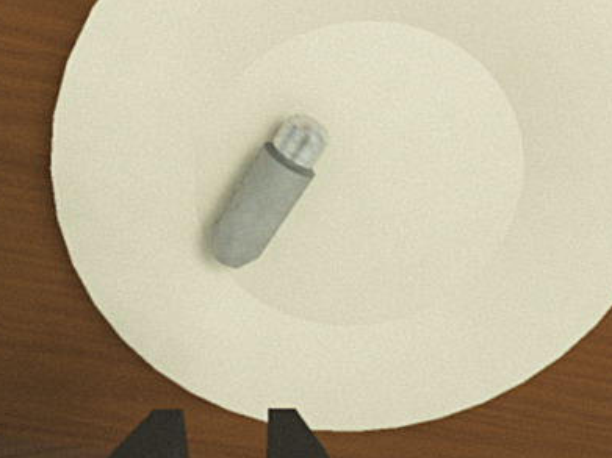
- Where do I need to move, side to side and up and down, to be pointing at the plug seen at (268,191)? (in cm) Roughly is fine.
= right: 1 and up: 1
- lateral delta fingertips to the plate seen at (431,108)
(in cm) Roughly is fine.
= right: 6
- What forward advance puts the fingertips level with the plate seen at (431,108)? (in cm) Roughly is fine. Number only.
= 10
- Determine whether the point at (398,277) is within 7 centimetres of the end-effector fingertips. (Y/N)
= N
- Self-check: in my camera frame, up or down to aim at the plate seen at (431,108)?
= up
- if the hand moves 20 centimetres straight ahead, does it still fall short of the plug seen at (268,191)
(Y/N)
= N
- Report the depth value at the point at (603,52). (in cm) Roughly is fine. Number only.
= 16
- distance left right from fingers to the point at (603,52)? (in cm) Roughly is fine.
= right: 10
